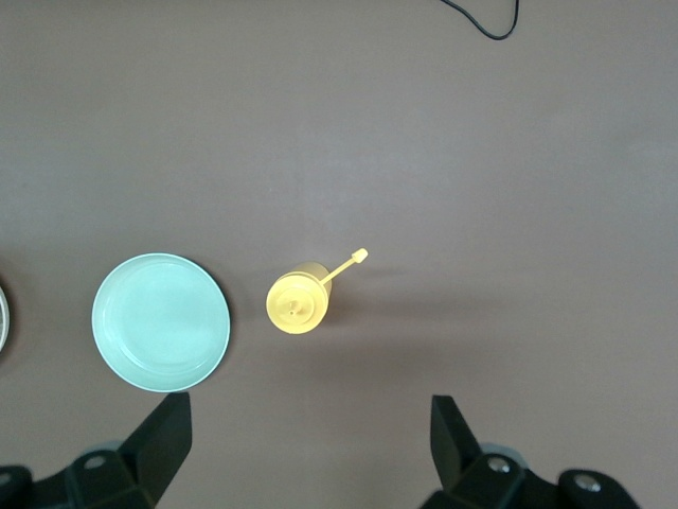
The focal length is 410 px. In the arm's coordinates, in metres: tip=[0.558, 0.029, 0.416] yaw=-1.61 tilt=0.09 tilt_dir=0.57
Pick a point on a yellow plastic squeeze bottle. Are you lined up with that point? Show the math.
Yellow plastic squeeze bottle: pixel (298, 299)
Going straight down, the gripper lands at: (346, 285)
Offset right in the picture ≈ -0.043 m
Offset up in the picture ≈ 0.006 m, ignoring height (the point only appears below the landing spot because of the viewpoint)
Picture right, in the arm's axes = (cos(yaw), sin(yaw)) = (cos(-1.61), sin(-1.61)) = (-0.039, -0.999)
Picture up, in the arm's axes = (-sin(yaw), cos(yaw)) = (0.999, -0.039)
Move = offset right × picture right + offset up × picture up = -0.043 × (-0.039, -0.999) + 0.006 × (0.999, -0.039) = (0.008, 0.043) m
New position = tip + move = (0.558, 0.029) + (0.008, 0.043) = (0.566, 0.072) m
Length of the move = √(0.008² + 0.043²) = 0.044 m
Lined up (within 0.02 m)? 0.044 ≥ 0.02, so no
